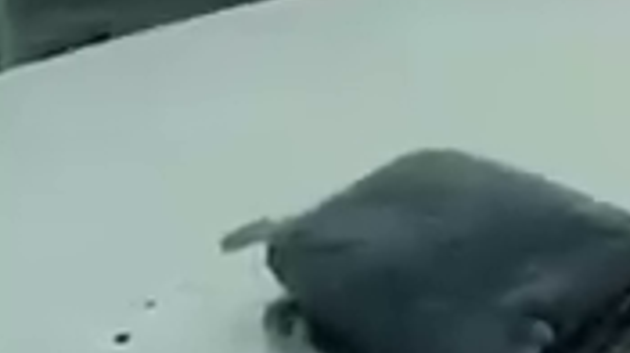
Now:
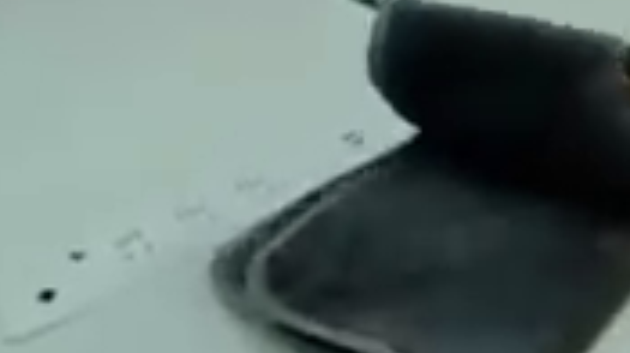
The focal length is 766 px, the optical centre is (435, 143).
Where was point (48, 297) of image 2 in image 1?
[122, 340]
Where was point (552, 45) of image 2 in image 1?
moved
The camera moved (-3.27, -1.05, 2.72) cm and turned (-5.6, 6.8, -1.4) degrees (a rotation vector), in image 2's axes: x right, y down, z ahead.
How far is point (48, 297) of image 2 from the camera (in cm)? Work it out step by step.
In image 1: (122, 340)
Lens distortion: too large to triangulate
Depth ≈ 35.7 cm
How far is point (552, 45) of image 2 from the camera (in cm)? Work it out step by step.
In image 1: it moved, so can't triangulate
Depth ≈ 38.6 cm
